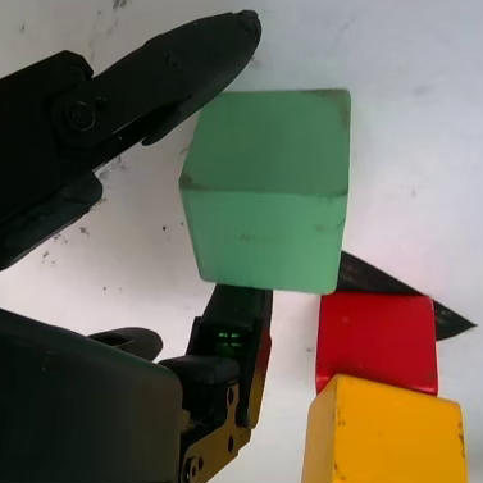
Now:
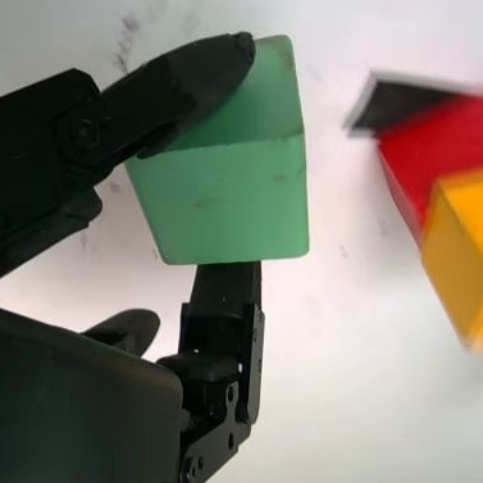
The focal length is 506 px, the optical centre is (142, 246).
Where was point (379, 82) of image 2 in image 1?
[341, 249]
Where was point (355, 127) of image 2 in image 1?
hidden
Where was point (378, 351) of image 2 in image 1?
[278, 422]
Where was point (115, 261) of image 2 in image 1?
[72, 276]
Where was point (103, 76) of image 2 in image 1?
hidden
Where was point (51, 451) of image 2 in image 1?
on the gripper
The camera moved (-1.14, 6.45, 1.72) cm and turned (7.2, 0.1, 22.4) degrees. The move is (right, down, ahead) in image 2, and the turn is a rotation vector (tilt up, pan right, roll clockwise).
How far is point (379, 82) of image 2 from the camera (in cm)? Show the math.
Match in image 1: (341, 249)
Lens distortion: small
Corrected for the turn = (341, 249) rotated by (-7.2, -0.1, -22.4) degrees = (338, 235)
Disparity in y = 235 − 82 = 153 px
Pixels from centre = 235 − 246 = -11 px
Depth = (focal length × move down − pixels from centre × move ahead) / disparity = (506 × 6.45 − (-11) × 1.72) / 153 = (3263.7 − (-18.92)) / 153 = 3282.62 / 153 = 21.5 cm
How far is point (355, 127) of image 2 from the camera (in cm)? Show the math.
Match in image 1: hidden, so can't triangulate
Estimated depth ≈ 23.2 cm
